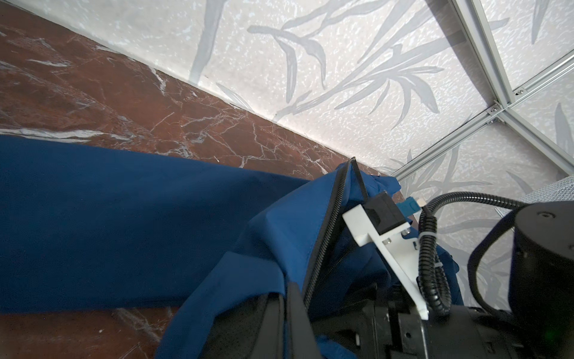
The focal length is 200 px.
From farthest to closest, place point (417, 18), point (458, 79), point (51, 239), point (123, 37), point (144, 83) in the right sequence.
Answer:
point (458, 79), point (417, 18), point (123, 37), point (144, 83), point (51, 239)

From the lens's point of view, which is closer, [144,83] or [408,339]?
[408,339]

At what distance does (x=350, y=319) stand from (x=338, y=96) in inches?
18.93

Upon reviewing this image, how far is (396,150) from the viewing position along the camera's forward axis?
0.739 m

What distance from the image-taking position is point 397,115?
0.610 m

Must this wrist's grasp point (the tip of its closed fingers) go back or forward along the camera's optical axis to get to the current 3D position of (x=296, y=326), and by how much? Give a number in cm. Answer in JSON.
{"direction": "back", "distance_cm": 2.8}

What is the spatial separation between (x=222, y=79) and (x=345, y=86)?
0.294m

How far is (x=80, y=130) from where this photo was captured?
0.752 feet

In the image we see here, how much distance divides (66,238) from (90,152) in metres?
0.083

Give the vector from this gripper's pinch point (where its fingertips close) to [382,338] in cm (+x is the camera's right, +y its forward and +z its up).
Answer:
(6.5, 4.0, -4.8)

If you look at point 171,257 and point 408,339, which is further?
point 171,257

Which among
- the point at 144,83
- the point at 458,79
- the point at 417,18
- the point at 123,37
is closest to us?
the point at 144,83

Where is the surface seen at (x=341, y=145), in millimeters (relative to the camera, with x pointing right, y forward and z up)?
(183, 661, 101)

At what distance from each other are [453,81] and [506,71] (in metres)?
0.151

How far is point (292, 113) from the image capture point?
20.88 inches

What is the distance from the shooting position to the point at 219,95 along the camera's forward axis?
0.443 m

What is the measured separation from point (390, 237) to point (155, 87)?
0.387 meters

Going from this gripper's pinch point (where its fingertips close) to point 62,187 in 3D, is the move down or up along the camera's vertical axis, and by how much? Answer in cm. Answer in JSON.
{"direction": "up", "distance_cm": 4.4}

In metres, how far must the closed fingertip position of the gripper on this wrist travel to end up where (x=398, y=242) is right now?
0.111

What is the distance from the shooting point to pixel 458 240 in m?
0.666

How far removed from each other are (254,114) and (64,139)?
0.308 meters

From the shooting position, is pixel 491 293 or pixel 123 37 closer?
pixel 123 37

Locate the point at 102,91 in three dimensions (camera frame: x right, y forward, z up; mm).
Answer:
(-247, 270, 110)

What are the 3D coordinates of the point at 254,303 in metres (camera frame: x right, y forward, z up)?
(-0.013, 0.086, -0.050)

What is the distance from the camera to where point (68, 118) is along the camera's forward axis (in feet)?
0.750

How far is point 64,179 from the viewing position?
0.593ft

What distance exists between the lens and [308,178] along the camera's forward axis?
447 millimetres
